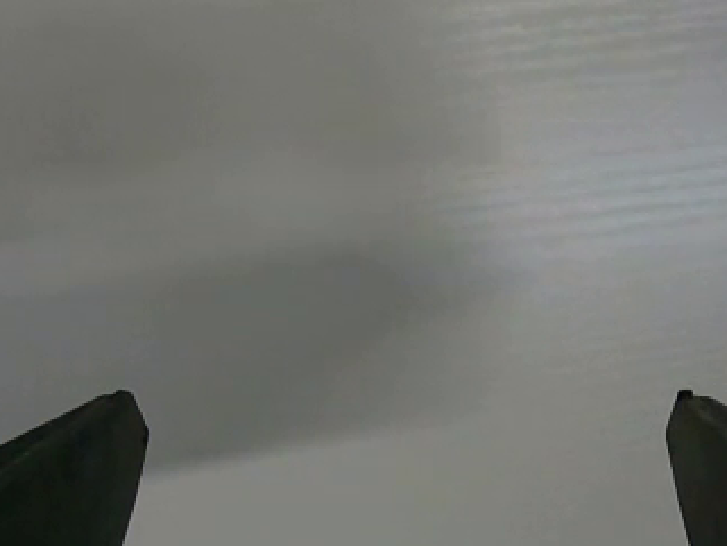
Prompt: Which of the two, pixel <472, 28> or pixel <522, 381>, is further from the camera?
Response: Pixel <522, 381>

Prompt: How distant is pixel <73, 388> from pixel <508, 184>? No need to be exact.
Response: 10 centimetres

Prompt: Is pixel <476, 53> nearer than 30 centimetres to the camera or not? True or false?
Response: True

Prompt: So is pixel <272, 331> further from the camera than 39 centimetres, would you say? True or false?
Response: False

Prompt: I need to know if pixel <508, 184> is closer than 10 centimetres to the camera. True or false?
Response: False

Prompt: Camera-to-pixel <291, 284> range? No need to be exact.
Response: 19 centimetres

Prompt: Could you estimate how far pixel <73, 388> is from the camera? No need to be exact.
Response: 20 centimetres

